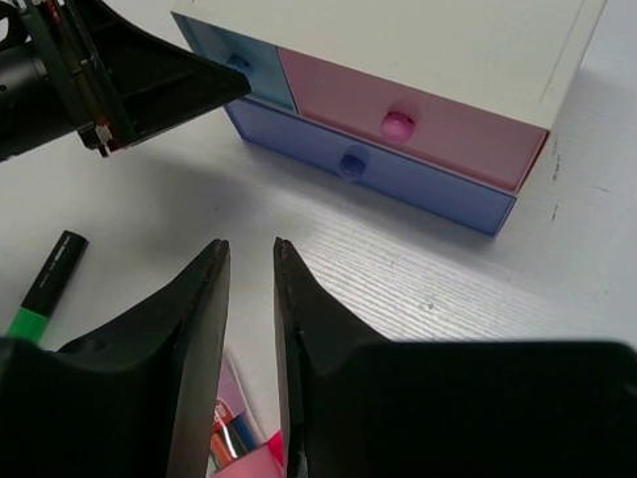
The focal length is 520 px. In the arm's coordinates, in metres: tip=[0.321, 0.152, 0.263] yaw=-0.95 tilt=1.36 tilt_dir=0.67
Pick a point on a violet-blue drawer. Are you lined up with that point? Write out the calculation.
Violet-blue drawer: at (475, 206)
Where the gripper would land if lowered straight down: (343, 371)
Error right in the image ≈ 0.100 m
Error up in the image ≈ 0.099 m
Image right, in the arm's axes = (cos(yaw), sin(yaw)) = (cos(-0.95), sin(-0.95)) = (0.582, -0.813)
Image up, in the arm's axes = (-sin(yaw), cos(yaw)) = (0.813, 0.582)
Move = error right × image right + error up × image up = 0.100 × (0.582, -0.813) + 0.099 × (0.813, 0.582) = (0.139, -0.024) m
Goal = tip + move = (0.321, 0.152) + (0.139, -0.024) = (0.460, 0.128) m
Distance to move = √(0.139² + (-0.024)²) = 0.141 m
Lined up (within 0.02 m)? 0.141 ≥ 0.02, so no
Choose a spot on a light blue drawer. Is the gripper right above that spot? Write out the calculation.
Light blue drawer: at (244, 54)
Where the gripper would land if lowered straight down: (343, 371)
Error right in the image ≈ -0.038 m
Error up in the image ≈ 0.171 m
Image right, in the arm's axes = (cos(yaw), sin(yaw)) = (cos(-0.95), sin(-0.95)) = (0.582, -0.813)
Image up, in the arm's axes = (-sin(yaw), cos(yaw)) = (0.813, 0.582)
Move = error right × image right + error up × image up = -0.038 × (0.582, -0.813) + 0.171 × (0.813, 0.582) = (0.117, 0.130) m
Goal = tip + move = (0.321, 0.152) + (0.117, 0.130) = (0.438, 0.282) m
Distance to move = √(0.117² + 0.130²) = 0.175 m
Lined up (within 0.02 m)? 0.175 ≥ 0.02, so no
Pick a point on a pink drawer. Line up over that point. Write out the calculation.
Pink drawer: at (490, 148)
Where the gripper would land if lowered straight down: (343, 371)
Error right in the image ≈ 0.099 m
Error up in the image ≈ 0.097 m
Image right, in the arm's axes = (cos(yaw), sin(yaw)) = (cos(-0.95), sin(-0.95)) = (0.582, -0.813)
Image up, in the arm's axes = (-sin(yaw), cos(yaw)) = (0.813, 0.582)
Move = error right × image right + error up × image up = 0.099 × (0.582, -0.813) + 0.097 × (0.813, 0.582) = (0.136, -0.024) m
Goal = tip + move = (0.321, 0.152) + (0.136, -0.024) = (0.457, 0.128) m
Distance to move = √(0.136² + (-0.024)²) = 0.138 m
Lined up to begin with (within 0.02 m)? 0.138 ≥ 0.02, so no
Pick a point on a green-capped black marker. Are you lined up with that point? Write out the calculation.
Green-capped black marker: at (28, 325)
Where the gripper would land if lowered straight down: (343, 371)
Error right in the image ≈ -0.255 m
Error up in the image ≈ 0.039 m
Image right, in the arm's axes = (cos(yaw), sin(yaw)) = (cos(-0.95), sin(-0.95)) = (0.582, -0.813)
Image up, in the arm's axes = (-sin(yaw), cos(yaw)) = (0.813, 0.582)
Move = error right × image right + error up × image up = -0.255 × (0.582, -0.813) + 0.039 × (0.813, 0.582) = (-0.117, 0.230) m
Goal = tip + move = (0.321, 0.152) + (-0.117, 0.230) = (0.204, 0.382) m
Distance to move = √((-0.117)² + 0.230²) = 0.258 m
Lined up (within 0.02 m)? 0.258 ≥ 0.02, so no
